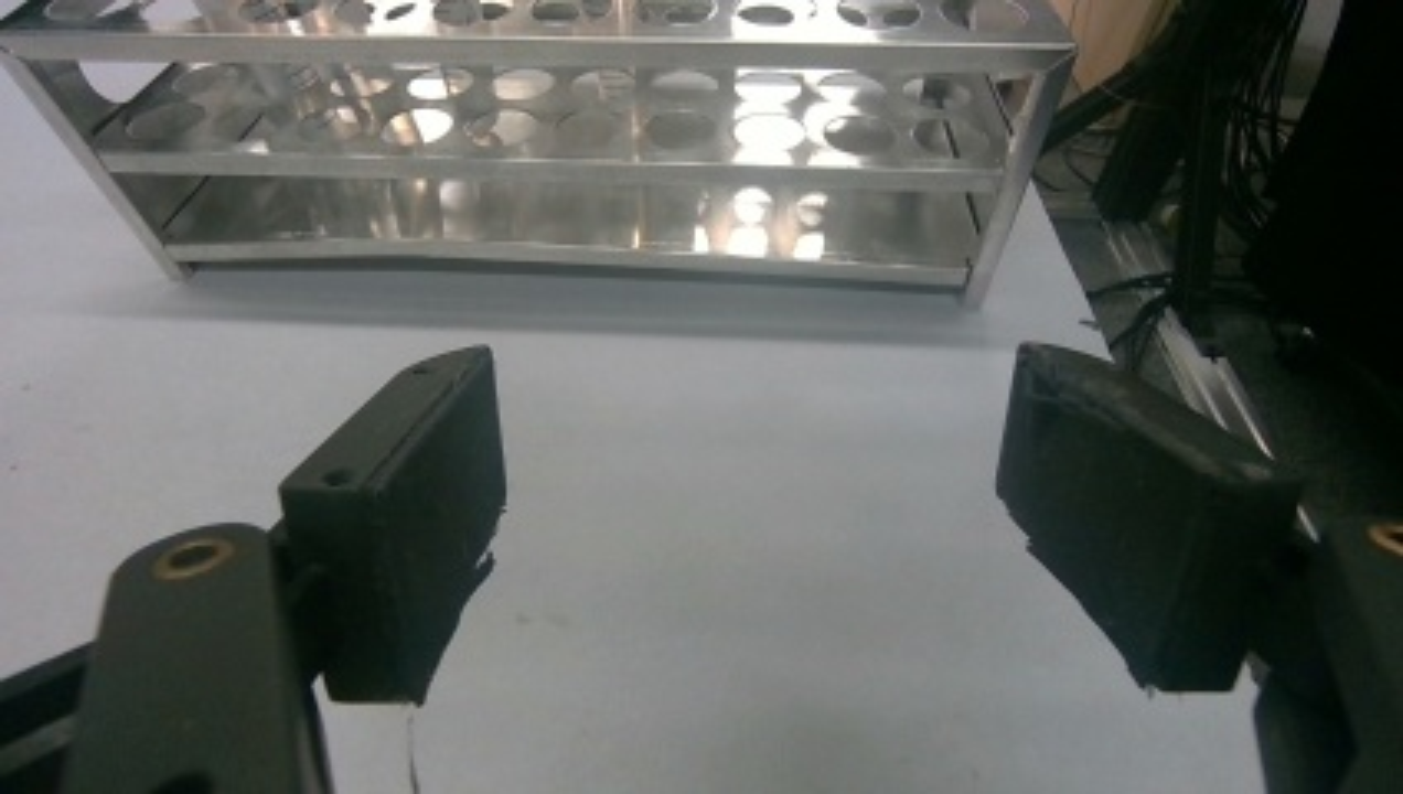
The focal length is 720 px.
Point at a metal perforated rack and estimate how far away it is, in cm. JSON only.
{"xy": [719, 137], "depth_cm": 17.7}
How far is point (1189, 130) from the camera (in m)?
1.158
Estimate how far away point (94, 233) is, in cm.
23.3
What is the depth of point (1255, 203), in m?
1.185
